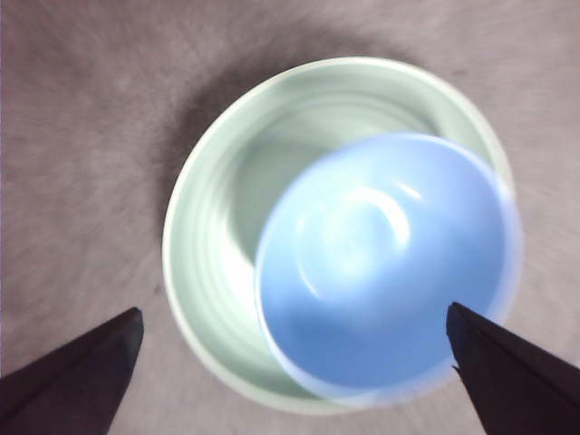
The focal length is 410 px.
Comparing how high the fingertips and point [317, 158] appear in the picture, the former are lower.
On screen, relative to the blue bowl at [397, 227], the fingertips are lower.
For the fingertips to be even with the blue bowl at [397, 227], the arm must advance 13.0 centimeters.
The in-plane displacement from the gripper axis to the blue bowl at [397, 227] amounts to 6.1 centimeters right and 2.3 centimeters down.
